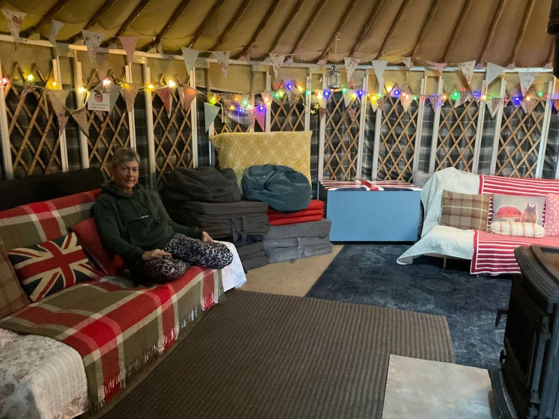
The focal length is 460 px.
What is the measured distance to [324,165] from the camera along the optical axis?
4480 mm

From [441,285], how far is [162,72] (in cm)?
263

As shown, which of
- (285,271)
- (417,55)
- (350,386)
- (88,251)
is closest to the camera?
(350,386)

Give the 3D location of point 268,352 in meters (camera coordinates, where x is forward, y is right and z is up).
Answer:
(2.28, -0.05, -0.70)

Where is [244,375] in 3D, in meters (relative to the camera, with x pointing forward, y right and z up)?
(2.07, -0.16, -0.74)

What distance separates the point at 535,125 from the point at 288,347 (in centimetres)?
329

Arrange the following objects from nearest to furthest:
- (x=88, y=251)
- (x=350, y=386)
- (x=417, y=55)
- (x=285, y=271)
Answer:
(x=350, y=386), (x=88, y=251), (x=285, y=271), (x=417, y=55)

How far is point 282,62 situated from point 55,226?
237cm

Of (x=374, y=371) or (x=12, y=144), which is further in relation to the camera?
(x=12, y=144)

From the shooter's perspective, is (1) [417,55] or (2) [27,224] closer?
(2) [27,224]

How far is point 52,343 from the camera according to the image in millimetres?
1654

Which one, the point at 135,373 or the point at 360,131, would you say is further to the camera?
the point at 360,131

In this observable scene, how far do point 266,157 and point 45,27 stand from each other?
186cm

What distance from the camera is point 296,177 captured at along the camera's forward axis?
382 cm

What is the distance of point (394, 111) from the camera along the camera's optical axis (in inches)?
173

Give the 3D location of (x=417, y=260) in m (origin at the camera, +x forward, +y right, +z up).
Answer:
(3.71, 1.10, -0.41)

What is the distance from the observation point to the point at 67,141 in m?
3.10

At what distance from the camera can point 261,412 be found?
1.82m

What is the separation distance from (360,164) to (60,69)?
2.73m

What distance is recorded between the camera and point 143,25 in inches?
127

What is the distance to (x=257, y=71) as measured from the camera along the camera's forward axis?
4125 mm

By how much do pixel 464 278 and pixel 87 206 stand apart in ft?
8.42

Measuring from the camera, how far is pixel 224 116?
4.07m
